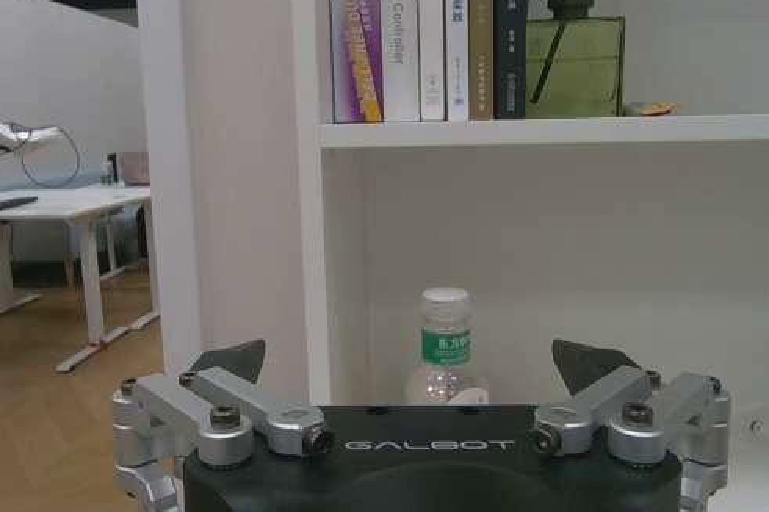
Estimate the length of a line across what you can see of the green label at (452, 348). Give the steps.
Physical size ~ 3.8 cm
Endpoints: (423, 348), (469, 348)
Size in pixels = 469 - 423 = 46 px
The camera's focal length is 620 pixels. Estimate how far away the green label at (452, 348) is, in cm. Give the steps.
Distance = focal length * physical size / size in pixels = 620 * 3.8 / 46 = 51.2 cm
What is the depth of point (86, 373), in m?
2.777
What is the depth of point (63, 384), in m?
2.664
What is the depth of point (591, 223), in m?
0.693
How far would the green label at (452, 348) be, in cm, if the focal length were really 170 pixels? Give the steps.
Distance = focal length * physical size / size in pixels = 170 * 3.8 / 46 = 14.0 cm
